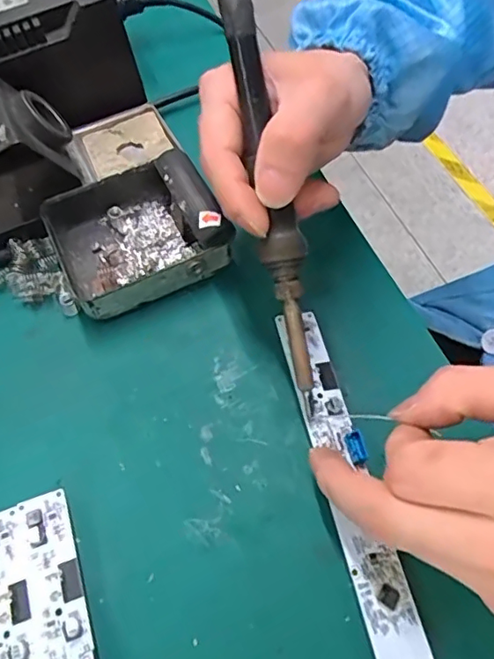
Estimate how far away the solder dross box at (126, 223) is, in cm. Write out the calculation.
Edge pixels: (62, 271), (219, 205)
Actual span: about 9.7 cm
Apparent span = sqrt((219 - 62)^2 + (271 - 205)^2) = 170 px
Focal length: about 560 px
Distance from the camera = focal length * actual span / apparent span = 560 * 9.7 / 170 = 32.0 cm
